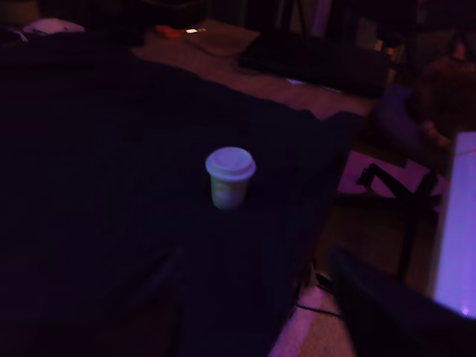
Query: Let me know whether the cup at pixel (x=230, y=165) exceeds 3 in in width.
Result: No
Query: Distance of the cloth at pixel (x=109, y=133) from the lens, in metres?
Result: About 0.326 m from the camera.
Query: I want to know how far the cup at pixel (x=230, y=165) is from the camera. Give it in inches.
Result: Roughly 9.3 in from the viewpoint.
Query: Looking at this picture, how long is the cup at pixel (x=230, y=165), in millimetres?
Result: It measures roughly 45 mm.
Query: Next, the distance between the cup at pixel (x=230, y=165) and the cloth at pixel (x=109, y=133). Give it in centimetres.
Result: Approximately 15.3 cm.
